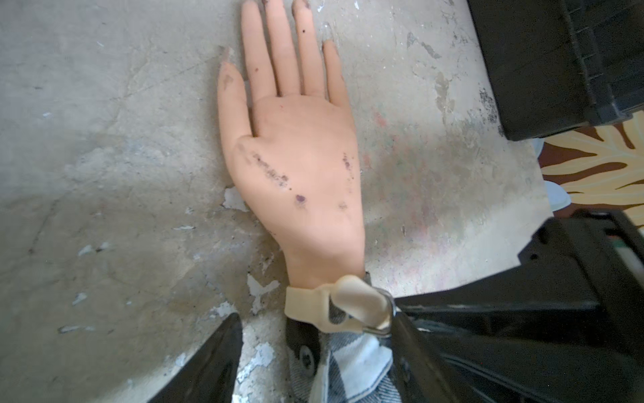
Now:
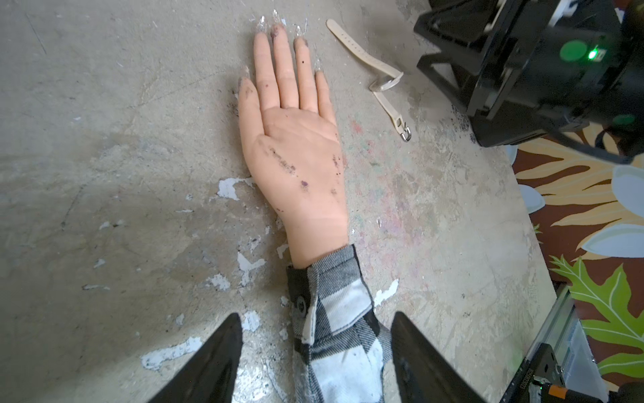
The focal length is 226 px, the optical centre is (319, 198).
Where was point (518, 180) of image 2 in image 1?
[544, 176]
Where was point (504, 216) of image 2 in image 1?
[530, 217]
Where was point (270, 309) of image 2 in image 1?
[284, 338]
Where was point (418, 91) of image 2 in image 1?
[446, 78]
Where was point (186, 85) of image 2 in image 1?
[183, 70]
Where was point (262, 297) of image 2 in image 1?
[275, 325]
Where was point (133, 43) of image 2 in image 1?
[116, 15]
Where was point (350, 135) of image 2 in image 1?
[373, 130]
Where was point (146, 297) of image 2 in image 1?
[139, 336]
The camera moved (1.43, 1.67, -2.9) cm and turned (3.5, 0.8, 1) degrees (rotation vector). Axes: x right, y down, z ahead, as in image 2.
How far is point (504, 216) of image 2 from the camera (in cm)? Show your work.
In image 1: (530, 217)
Lens distortion: small
Corrected for the turn = (530, 217) rotated by (-3.5, -0.8, -1) degrees = (526, 227)
Disparity in x = 526 - 504 = 22 px
Pixels from centre = 526 - 319 = 207 px
Depth = (focal length * move right - pixels from centre * move ahead) / disparity = (226 * 1.43 - 207 * (-2.9)) / 22 = (323.18 - (-600.3)) / 22 = 923.48 / 22 = 42.0 cm
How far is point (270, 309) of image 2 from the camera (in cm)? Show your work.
In image 1: (284, 338)
Lens distortion: small, but non-square pixels can throw off triangulation
Depth ~ 17.1 cm
